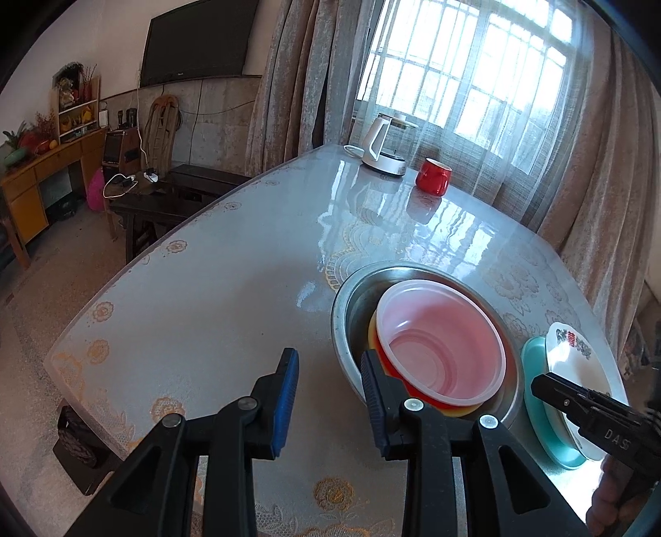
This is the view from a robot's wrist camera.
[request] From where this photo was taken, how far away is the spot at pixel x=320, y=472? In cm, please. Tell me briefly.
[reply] It's about 14 cm away.
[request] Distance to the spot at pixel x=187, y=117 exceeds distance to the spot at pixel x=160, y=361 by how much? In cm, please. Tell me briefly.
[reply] Around 98 cm deeper.
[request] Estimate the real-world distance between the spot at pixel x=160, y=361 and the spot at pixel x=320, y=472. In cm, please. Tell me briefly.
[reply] Estimated: 15 cm.
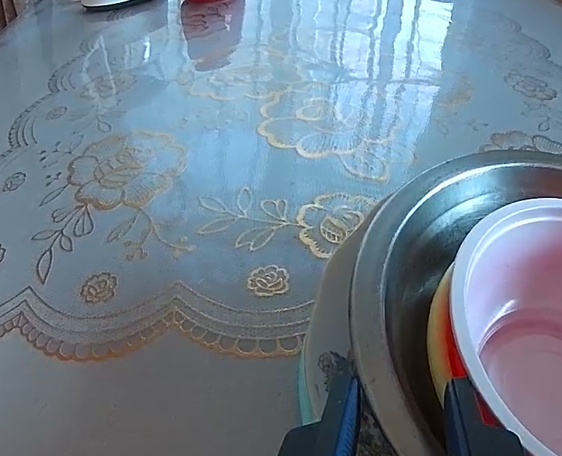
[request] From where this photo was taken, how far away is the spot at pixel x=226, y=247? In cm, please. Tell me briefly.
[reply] It's about 25 cm away.
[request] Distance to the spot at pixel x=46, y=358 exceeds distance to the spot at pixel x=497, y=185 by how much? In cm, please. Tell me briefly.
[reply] Around 3 cm deeper.
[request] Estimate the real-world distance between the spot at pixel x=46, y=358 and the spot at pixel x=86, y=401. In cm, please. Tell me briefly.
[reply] Estimated: 4 cm.
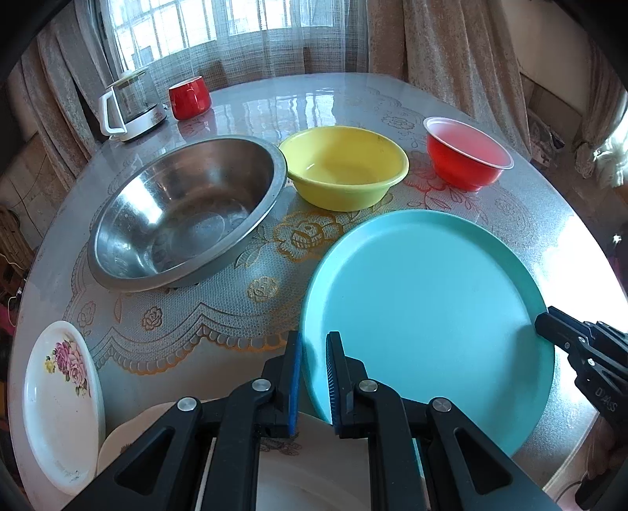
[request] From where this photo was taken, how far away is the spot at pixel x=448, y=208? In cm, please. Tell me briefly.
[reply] It's about 21 cm away.
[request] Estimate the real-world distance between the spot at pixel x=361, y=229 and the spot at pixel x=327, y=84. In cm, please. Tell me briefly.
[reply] Estimated: 54 cm.
